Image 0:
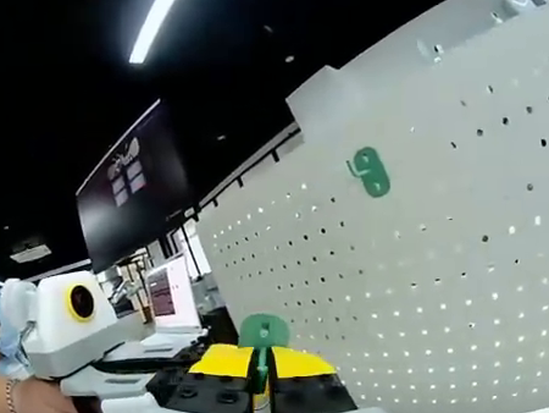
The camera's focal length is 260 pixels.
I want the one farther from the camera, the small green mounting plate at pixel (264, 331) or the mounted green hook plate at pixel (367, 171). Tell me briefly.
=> The mounted green hook plate, by depth.
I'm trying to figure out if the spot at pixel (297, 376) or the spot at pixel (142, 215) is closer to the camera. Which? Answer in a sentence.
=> That's the spot at pixel (297, 376).
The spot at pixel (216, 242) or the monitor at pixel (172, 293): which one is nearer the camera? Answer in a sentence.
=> It looks like the spot at pixel (216, 242) is nearer.
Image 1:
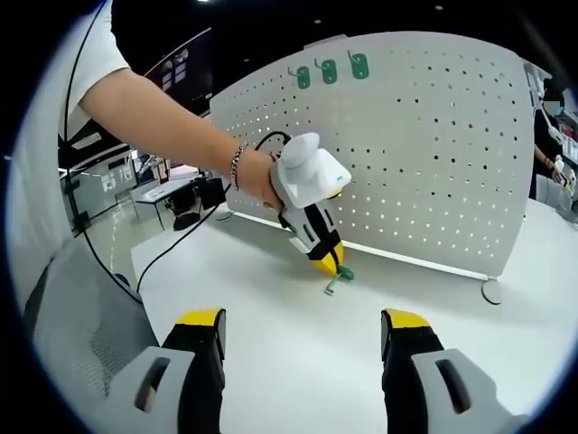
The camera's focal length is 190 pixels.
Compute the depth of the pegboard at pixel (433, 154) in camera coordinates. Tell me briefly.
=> Roughly 20.1 cm.
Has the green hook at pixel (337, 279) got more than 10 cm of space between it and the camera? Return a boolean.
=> True
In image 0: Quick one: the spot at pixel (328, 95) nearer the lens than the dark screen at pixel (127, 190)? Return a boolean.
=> False
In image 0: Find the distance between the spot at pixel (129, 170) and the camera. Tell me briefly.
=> About 69.0 cm.
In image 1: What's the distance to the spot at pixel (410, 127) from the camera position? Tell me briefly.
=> About 20.6 cm.
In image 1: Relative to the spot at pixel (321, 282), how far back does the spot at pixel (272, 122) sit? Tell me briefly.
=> Approximately 6.4 cm.
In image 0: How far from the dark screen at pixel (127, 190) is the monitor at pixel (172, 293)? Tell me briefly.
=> 35.8 cm
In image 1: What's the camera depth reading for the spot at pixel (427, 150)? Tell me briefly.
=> Approximately 20.5 cm.
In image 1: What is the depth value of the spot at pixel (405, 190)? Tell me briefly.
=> 25.0 cm from the camera.
